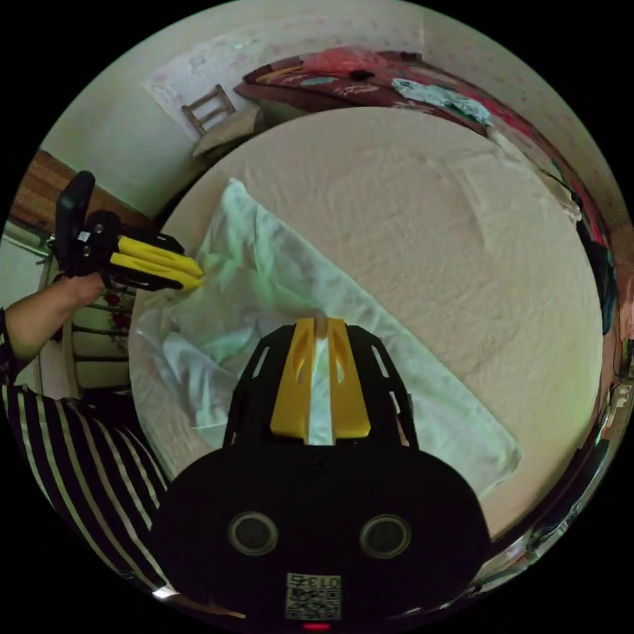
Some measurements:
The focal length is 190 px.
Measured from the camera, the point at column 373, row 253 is 8 inches away.
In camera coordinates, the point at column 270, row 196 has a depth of 9 inches.
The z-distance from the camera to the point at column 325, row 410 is 7 inches.
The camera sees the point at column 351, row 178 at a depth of 8 inches.
